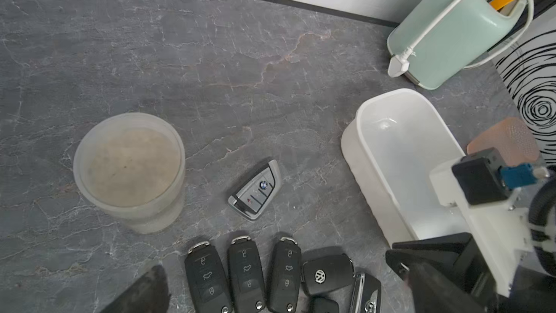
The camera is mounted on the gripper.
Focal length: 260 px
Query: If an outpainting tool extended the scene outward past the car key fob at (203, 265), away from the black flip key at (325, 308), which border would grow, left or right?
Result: left
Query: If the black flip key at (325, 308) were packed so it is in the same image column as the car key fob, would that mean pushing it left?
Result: yes
